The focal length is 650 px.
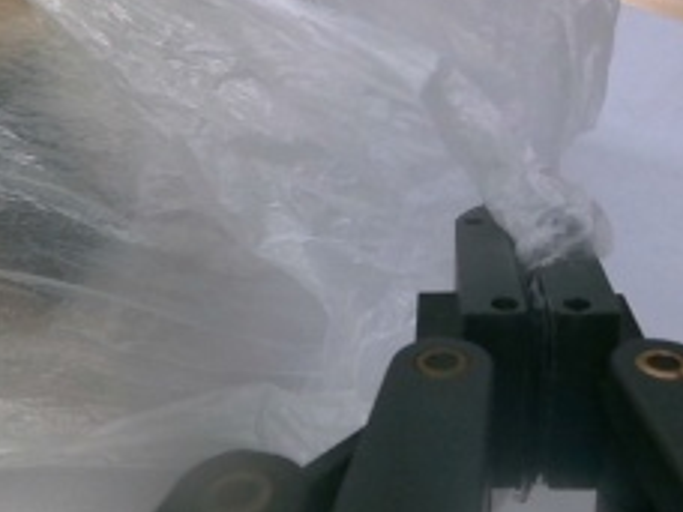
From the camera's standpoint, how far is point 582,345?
0.08 m

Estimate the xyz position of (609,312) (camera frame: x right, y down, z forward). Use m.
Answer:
(0.033, 0.007, 0.077)

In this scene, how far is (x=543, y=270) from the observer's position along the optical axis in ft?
0.29

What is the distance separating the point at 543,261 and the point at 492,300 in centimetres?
1.5

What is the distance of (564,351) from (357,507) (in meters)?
0.04

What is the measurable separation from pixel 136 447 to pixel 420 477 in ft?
0.57

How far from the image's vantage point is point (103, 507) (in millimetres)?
202

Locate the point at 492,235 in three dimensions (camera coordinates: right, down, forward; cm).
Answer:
(2.5, -0.3, 10.7)

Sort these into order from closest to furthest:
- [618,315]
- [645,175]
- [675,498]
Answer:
[675,498], [618,315], [645,175]

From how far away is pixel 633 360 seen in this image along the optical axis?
68mm

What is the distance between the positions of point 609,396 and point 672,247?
183mm

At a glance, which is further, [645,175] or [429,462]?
[645,175]

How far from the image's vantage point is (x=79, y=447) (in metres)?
0.21

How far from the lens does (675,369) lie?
6.6 cm

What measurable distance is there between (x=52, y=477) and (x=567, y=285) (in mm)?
179

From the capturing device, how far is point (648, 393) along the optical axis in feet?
0.20

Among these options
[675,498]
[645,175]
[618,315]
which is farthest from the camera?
[645,175]

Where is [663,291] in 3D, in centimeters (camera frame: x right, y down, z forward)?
(11.2, 1.3, 21.2)

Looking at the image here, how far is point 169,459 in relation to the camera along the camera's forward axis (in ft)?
0.68

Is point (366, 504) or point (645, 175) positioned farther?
point (645, 175)

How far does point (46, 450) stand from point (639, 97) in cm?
27.0

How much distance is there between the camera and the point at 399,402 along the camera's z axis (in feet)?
0.21
